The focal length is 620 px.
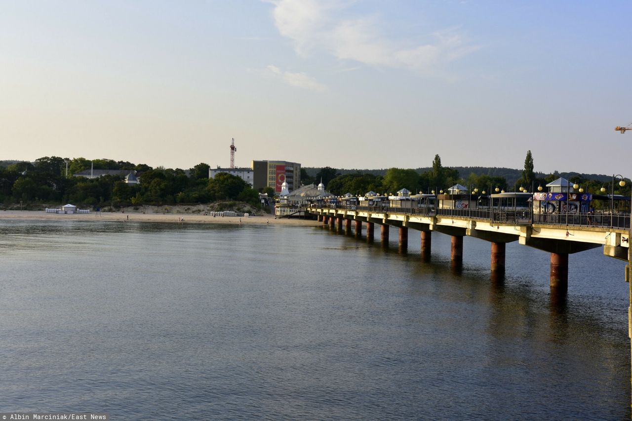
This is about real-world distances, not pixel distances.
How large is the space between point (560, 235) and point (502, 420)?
821 inches

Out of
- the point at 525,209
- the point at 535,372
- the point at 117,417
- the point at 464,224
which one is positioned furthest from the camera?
the point at 525,209

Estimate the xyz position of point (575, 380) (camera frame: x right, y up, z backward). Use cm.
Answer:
(1065, -698, -2544)

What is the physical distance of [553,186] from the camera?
52.5 meters

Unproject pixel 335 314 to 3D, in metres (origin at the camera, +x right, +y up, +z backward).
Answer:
(1.17, -6.44, -38.38)

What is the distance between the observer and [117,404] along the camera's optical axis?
22250mm

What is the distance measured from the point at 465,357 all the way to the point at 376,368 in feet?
15.1

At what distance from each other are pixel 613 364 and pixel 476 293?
65.2 feet

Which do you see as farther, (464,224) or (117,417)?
(464,224)

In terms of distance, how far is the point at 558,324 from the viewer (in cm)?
3588

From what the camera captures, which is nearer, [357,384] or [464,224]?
[357,384]

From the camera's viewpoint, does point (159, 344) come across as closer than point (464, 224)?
Yes

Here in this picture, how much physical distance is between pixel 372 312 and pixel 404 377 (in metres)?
13.6

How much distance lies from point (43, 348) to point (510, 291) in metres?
34.2

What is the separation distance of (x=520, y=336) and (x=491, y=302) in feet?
35.4

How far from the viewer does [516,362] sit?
27938 mm

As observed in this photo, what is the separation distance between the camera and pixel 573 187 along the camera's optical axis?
4619 cm

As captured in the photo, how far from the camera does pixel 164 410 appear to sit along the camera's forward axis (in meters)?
22.0

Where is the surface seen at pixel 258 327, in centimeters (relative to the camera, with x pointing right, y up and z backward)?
(-314, -647, -3419)

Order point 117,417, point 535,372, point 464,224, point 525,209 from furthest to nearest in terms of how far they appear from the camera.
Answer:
point 525,209
point 464,224
point 535,372
point 117,417

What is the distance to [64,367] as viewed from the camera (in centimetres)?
2623

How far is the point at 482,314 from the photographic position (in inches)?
1537

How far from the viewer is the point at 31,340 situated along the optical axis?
3053cm
